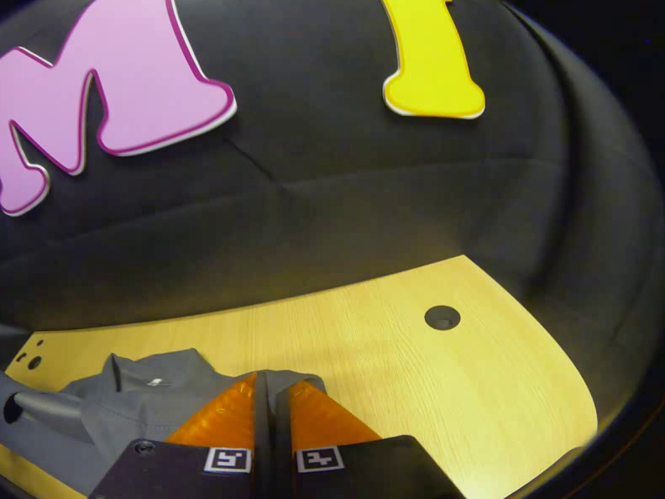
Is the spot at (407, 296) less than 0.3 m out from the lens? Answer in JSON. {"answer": false}
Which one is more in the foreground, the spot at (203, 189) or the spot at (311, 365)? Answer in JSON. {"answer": "spot at (203, 189)"}
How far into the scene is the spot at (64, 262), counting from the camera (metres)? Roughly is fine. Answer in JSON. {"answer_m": 0.25}
